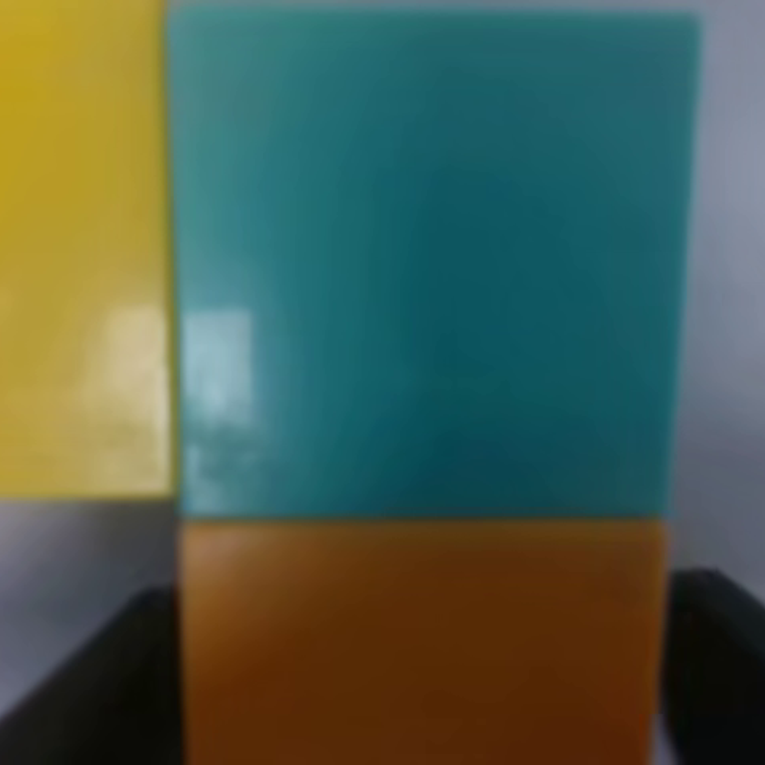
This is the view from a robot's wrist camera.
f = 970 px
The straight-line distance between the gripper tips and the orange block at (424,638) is 26 mm.
